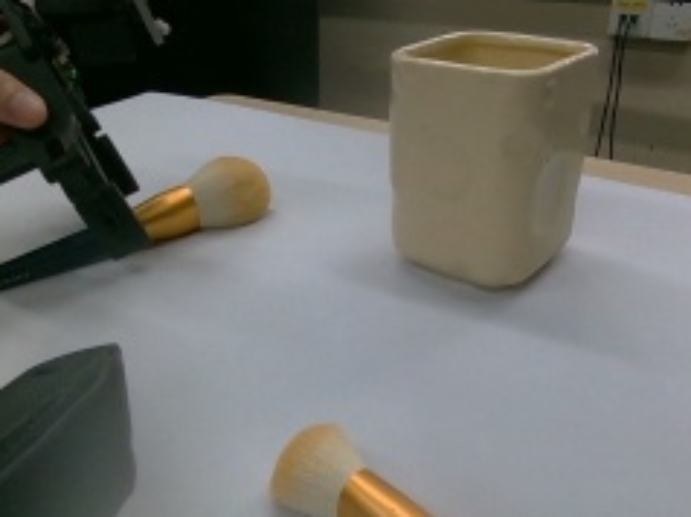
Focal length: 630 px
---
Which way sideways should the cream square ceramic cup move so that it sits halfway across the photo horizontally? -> left
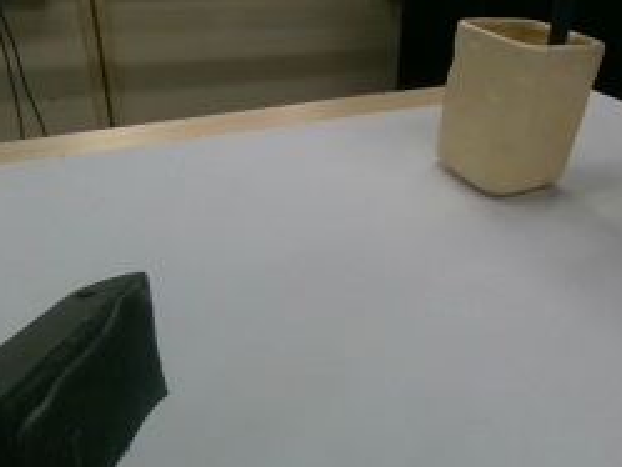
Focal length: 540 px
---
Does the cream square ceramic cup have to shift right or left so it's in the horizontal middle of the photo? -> left
